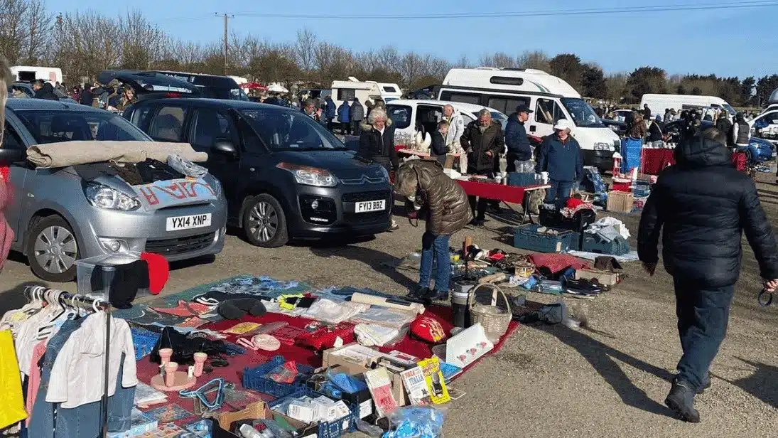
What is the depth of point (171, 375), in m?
5.273
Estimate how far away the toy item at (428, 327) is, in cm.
663.3
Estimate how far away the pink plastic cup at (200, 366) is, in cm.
549.2
